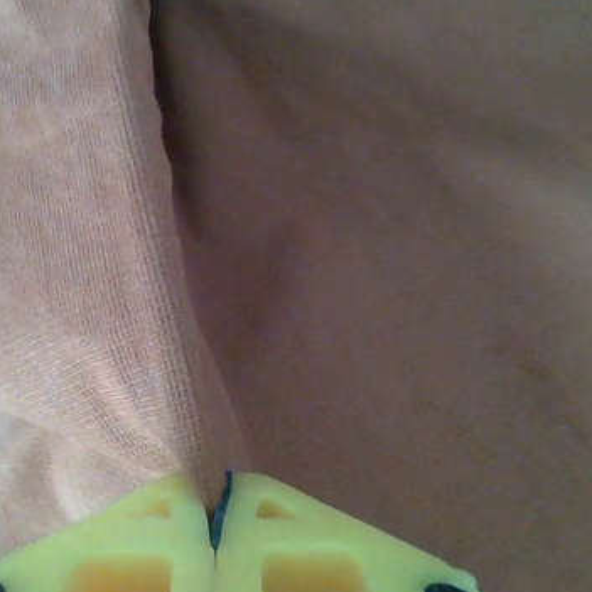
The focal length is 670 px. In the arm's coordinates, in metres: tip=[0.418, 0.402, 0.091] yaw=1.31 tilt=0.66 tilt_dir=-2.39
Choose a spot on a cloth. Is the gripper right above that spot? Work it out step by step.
Cloth: pixel (339, 186)
Spot straight below the gripper: (395, 375)
Gap right in the picture: about -0.014 m
Gap up in the picture: about 0.045 m
Picture right, in the arm's axes = (cos(yaw), sin(yaw)) = (cos(1.31), sin(1.31)) = (0.258, 0.966)
Picture up, in the arm's axes = (-sin(yaw), cos(yaw)) = (-0.966, 0.258)
Move = gap right * picture right + gap up * picture up = -0.014 * (0.258, 0.966) + 0.045 * (-0.966, 0.258) = (-0.047, -0.002) m
New position = tip + move = (0.418, 0.402) + (-0.047, -0.002) = (0.371, 0.400) m
Distance to move = sqrt((-0.047)^2 + (-0.002)^2) = 0.047 m
Lined up (within 0.02 m)? 0.047 >= 0.02, so no
